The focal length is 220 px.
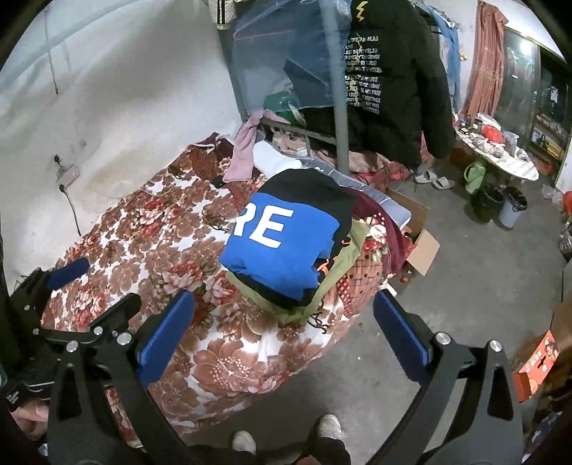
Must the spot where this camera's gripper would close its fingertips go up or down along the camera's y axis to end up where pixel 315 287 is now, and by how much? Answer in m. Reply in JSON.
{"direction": "down", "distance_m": 0.084}

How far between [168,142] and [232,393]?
4.388 feet

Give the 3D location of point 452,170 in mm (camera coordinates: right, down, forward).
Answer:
(1785, -653, 1784)

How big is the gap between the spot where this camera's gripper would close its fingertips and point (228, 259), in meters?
0.406

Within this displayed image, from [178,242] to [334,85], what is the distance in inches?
34.54

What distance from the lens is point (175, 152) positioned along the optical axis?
1.208 m

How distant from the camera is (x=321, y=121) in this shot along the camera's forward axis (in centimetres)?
83.1

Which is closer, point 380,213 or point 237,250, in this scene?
point 237,250

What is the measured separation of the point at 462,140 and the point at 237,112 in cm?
213.8

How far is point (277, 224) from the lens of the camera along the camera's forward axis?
0.508m

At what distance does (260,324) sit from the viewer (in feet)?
1.853

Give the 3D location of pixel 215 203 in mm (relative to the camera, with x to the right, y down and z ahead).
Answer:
(-340, -132, 1017)

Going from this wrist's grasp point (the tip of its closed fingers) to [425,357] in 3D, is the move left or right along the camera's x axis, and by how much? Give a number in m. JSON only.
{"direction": "right", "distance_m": 0.054}

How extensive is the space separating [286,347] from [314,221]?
1.144 ft

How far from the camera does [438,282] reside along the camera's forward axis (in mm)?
1082

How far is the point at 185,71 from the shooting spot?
37.20 inches

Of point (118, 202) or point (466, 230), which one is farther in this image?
point (466, 230)

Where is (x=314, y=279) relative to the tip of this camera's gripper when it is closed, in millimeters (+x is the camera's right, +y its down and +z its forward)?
(58, 66, 323)

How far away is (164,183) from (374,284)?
4.042ft

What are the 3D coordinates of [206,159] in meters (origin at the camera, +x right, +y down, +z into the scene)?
(-0.485, -0.437, 1.229)

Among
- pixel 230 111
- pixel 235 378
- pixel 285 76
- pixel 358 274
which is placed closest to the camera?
pixel 235 378

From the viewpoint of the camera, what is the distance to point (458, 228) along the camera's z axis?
130.1 centimetres

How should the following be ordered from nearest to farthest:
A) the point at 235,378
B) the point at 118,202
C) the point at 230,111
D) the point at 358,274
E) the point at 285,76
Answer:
1. the point at 235,378
2. the point at 358,274
3. the point at 285,76
4. the point at 118,202
5. the point at 230,111

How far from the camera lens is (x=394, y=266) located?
69.0 centimetres

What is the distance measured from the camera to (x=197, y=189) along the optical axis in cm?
111.1

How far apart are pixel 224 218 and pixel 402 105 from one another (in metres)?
0.815
